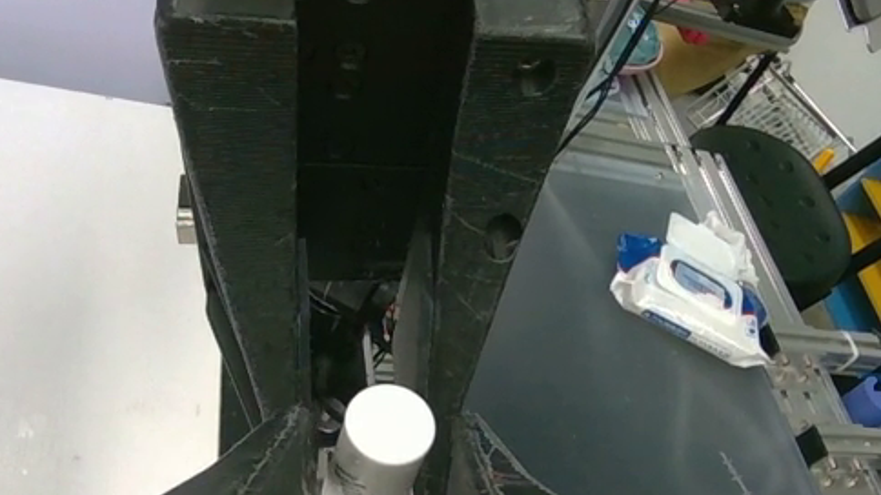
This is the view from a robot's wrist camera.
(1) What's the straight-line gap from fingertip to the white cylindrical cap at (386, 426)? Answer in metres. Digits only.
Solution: 0.019
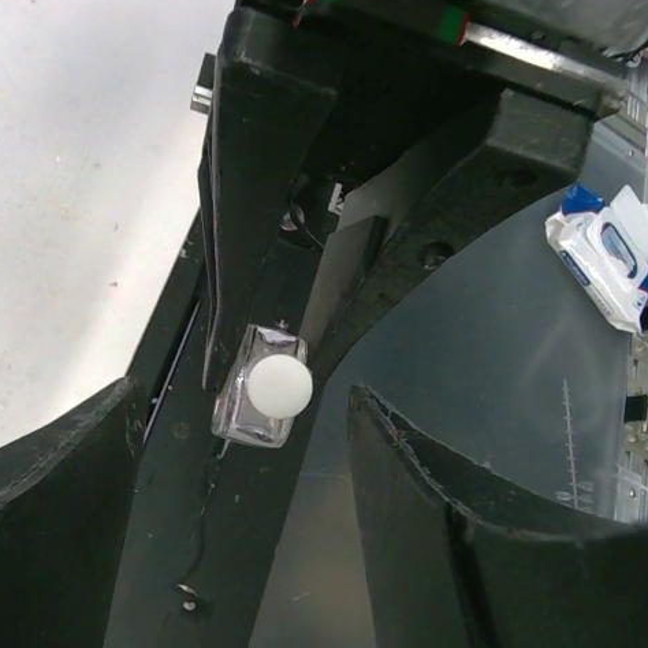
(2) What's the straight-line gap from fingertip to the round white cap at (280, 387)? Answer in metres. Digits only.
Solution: 0.013
